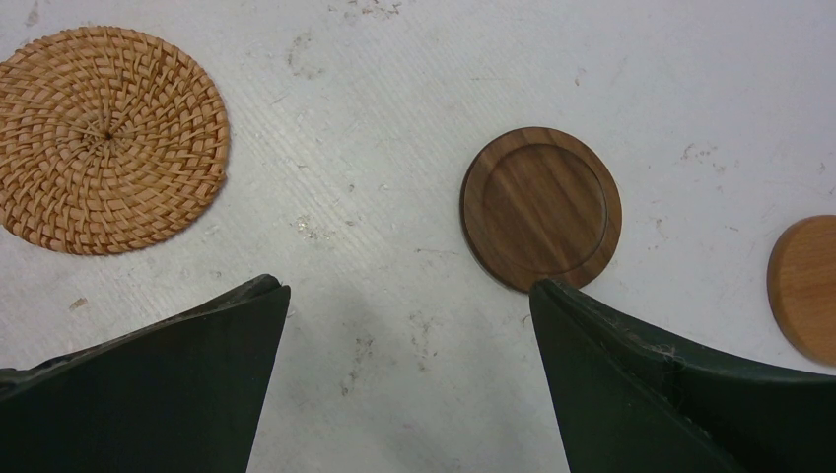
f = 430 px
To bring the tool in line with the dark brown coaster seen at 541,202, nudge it right.
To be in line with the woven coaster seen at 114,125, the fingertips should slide 13.3 centimeters to the left.
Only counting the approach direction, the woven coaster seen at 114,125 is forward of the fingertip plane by 8.0 centimeters.
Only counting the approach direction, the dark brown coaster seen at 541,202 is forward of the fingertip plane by 7.5 centimeters.
